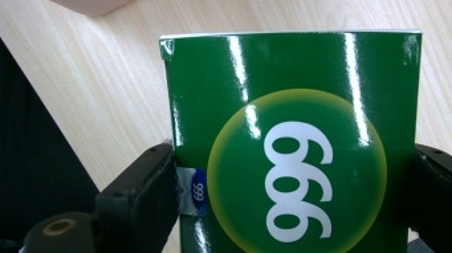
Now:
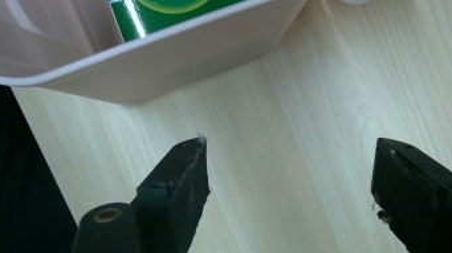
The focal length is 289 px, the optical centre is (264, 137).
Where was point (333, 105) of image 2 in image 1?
[308, 3]
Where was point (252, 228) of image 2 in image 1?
hidden
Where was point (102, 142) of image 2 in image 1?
[77, 57]
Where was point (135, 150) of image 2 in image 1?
[110, 64]
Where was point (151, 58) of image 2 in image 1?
out of view
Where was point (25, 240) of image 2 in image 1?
[35, 165]
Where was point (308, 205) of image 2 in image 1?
hidden
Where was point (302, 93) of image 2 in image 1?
out of view
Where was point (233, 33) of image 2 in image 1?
out of view
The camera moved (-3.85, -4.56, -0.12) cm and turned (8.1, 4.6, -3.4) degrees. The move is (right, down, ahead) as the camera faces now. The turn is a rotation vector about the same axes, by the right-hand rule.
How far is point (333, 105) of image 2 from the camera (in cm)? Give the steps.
Match in image 1: (308, 3)
Lens distortion: small
With the camera's turn undone = (308, 3) rotated by (-8.1, -4.6, 3.4) degrees = (289, 53)
Parallax in y = 53 − 105 = -52 px
Pixels from centre = 53 − 137 = -84 px
Depth = (focal length × move down − pixels from centre × move ahead) ÷ parallax = (289 × (-4.56) − (-84) × (-0.12)) ÷ (-52) = (-1317.84 − 10.08) ÷ (-52) = -1327.92 ÷ (-52) = 25.5 cm
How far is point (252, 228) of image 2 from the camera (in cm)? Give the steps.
Match in image 1: hidden, so can't triangulate
Depth ≈ 24.4 cm
